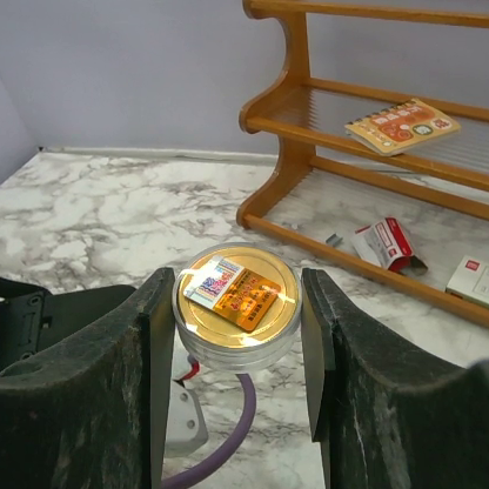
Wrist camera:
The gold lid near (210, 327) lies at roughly five inches from the camera.
